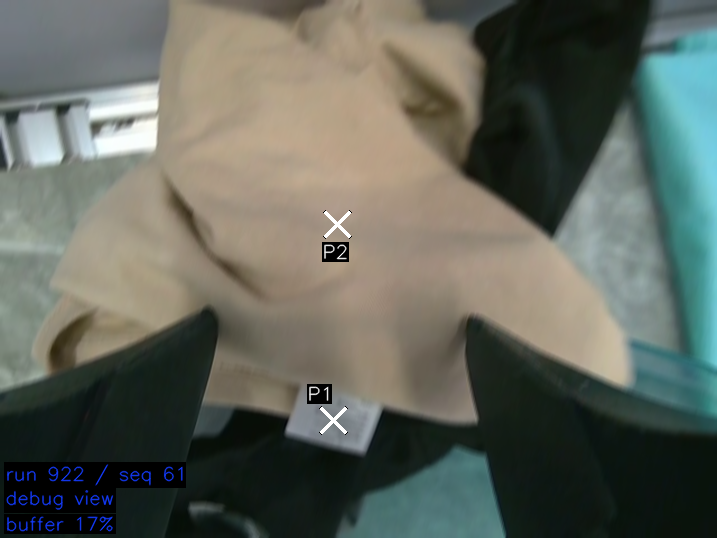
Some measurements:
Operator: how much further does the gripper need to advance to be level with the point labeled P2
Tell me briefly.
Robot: 3.4 centimeters forward.
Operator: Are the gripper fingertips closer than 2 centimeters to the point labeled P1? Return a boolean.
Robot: False
